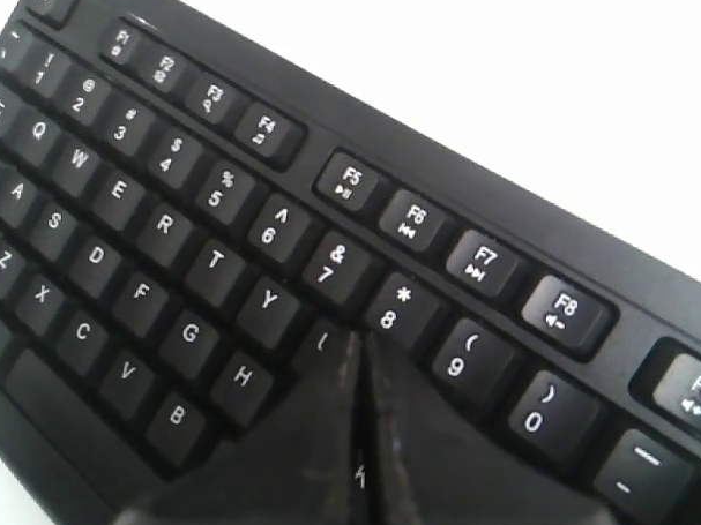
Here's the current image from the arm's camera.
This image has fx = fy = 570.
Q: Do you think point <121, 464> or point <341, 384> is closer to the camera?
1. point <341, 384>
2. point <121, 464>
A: 1
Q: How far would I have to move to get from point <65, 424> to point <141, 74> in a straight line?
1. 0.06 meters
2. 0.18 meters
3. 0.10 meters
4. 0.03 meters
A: 3
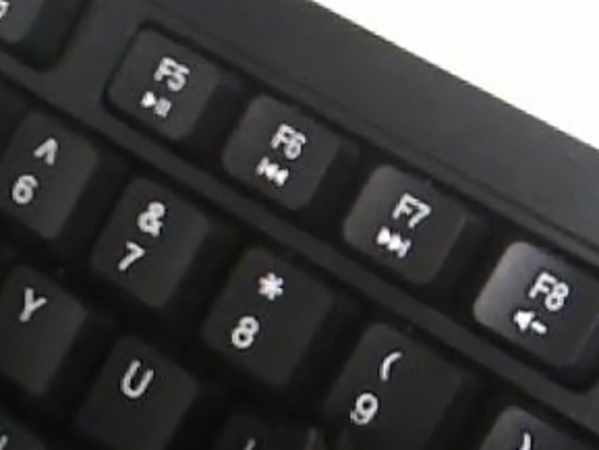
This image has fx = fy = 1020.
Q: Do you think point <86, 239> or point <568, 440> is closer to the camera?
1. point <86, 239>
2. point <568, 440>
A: 2
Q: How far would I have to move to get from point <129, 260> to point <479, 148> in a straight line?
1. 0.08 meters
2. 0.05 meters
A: 2
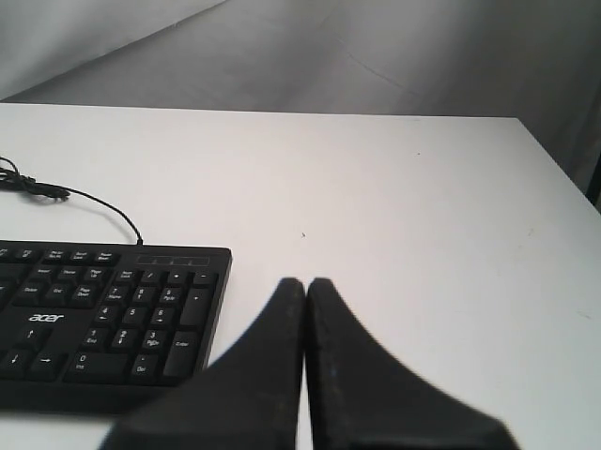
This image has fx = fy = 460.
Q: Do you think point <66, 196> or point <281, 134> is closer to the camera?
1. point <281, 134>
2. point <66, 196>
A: 2
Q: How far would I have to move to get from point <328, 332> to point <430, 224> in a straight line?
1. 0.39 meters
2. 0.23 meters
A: 1
